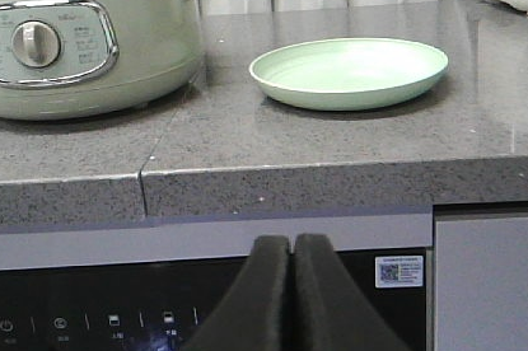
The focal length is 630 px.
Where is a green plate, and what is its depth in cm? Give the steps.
Location: (341, 73)
Edges: (251, 74), (443, 74)
Size in the image = 443 − 251 = 192 px
True size ≈ 18.8 cm
Depth = focal length × true size / size in the image = 630 × 18.8 / 192 = 61.7 cm
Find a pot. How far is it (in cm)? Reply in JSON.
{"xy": [42, 48], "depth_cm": 53.1}
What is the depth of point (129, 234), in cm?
51.1
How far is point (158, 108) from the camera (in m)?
0.620
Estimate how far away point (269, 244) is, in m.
0.115
